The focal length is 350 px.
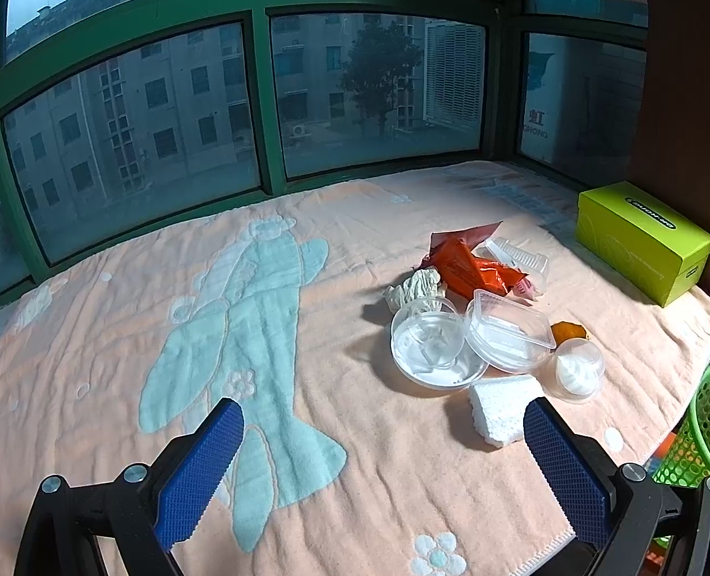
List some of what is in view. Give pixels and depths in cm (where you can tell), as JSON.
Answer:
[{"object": "bench", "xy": [325, 484], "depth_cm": 23.1}, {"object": "green-framed bay window", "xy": [247, 108]}]

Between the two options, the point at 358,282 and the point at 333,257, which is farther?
the point at 333,257

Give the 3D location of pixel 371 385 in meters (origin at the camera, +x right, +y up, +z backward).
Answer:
(0.015, -0.089, -0.306)

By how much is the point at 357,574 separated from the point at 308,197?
639mm

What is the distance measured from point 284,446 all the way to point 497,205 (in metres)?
0.56

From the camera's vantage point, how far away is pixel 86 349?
1.206ft

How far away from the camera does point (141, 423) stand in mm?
279

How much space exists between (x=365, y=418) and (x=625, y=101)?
2.895 feet

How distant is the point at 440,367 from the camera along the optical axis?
1.007 feet

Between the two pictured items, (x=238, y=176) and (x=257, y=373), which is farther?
(x=238, y=176)

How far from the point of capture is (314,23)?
0.56 m

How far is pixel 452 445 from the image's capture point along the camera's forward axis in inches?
9.72

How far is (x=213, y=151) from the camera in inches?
25.27

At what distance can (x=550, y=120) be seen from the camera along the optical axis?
90.4cm

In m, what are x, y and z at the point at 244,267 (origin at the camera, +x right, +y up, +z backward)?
(-0.163, 0.031, -0.493)

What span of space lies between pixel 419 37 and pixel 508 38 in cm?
25.9

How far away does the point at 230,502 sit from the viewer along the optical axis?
0.718 feet

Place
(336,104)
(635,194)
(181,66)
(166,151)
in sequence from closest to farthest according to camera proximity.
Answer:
(635,194) < (181,66) < (166,151) < (336,104)
